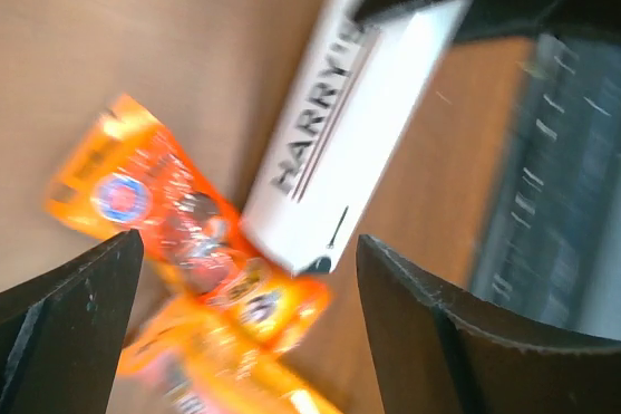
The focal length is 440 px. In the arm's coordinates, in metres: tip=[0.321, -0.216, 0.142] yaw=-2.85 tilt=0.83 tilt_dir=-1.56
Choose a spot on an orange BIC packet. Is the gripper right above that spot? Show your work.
Orange BIC packet: pixel (128, 177)
Spot straight below the gripper: (199, 202)
Error right in the picture ≈ -0.038 m
Error up in the picture ≈ 0.015 m
Picture right, in the arm's axes = (cos(yaw), sin(yaw)) = (cos(-2.85), sin(-2.85)) = (-0.958, -0.287)
Picture up, in the arm's axes = (-sin(yaw), cos(yaw)) = (0.287, -0.958)
Move = error right × picture right + error up × picture up = -0.038 × (-0.958, -0.287) + 0.015 × (0.287, -0.958) = (0.041, -0.003) m
New position = tip + move = (0.321, -0.216) + (0.041, -0.003) = (0.362, -0.219) m
Length of the move = √(0.041² + (-0.003)²) = 0.041 m
Lined up (within 0.02 m)? 0.041 ≥ 0.02, so no
